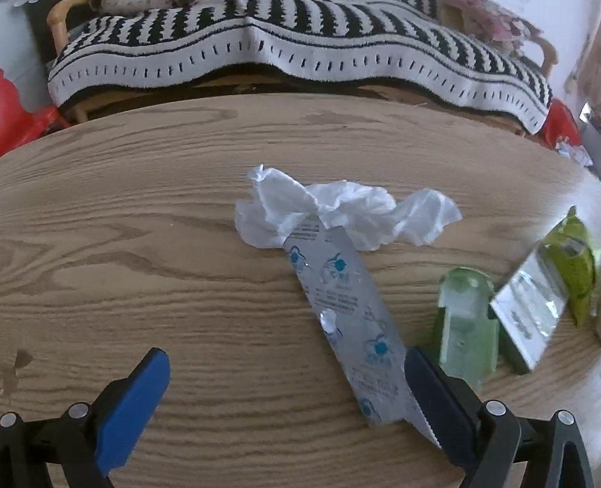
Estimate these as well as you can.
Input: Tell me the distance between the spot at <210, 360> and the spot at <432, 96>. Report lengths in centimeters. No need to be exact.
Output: 86 centimeters.
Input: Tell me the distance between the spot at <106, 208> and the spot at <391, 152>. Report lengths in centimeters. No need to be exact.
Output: 24 centimeters.
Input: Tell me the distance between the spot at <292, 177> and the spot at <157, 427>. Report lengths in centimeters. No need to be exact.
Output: 19 centimeters.
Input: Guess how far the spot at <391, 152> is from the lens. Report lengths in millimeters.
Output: 247 millimeters.
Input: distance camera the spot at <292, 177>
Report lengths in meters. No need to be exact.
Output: 0.21 meters.
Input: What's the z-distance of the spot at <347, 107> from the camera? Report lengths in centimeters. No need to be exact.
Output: 29 centimeters.
